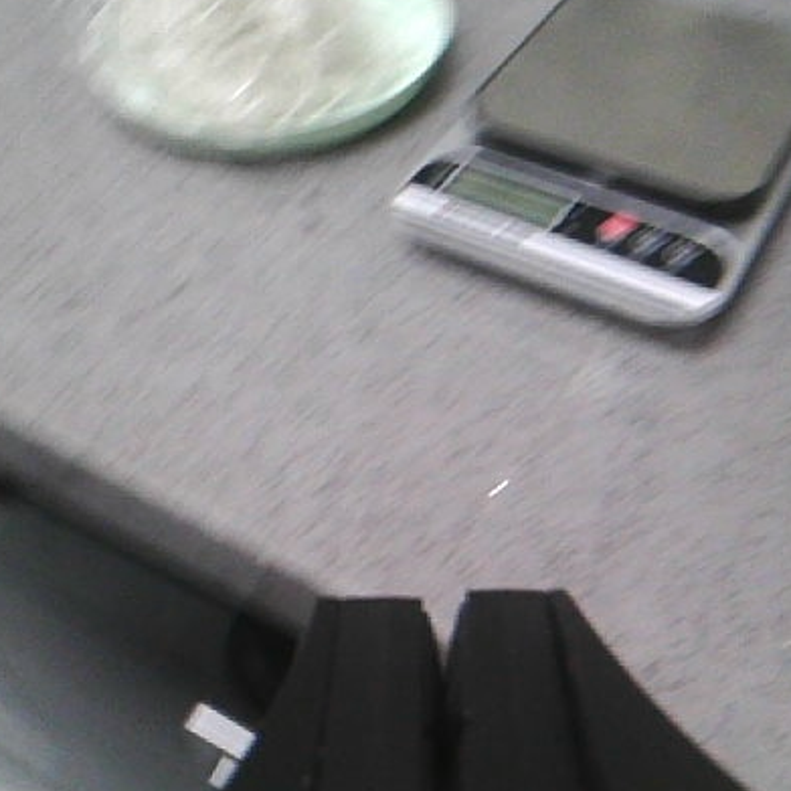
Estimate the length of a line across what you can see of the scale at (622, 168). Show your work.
Physical span ≈ 14.3 cm
Opposite edges: (480, 89), (787, 199)
Span in pixels = √((787 - 480)² + (199 - 89)²) = 326 px
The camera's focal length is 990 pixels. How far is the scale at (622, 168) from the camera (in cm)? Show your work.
Distance from the camera = focal length × physical span / span in pixels = 990 × 14.3 / 326 = 43.4 cm
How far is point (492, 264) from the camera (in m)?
0.423
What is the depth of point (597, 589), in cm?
32.8
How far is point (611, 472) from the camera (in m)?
0.359
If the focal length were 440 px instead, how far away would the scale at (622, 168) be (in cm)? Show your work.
Distance from the camera = focal length × physical span / span in pixels = 440 × 14.3 / 326 = 19.3 cm
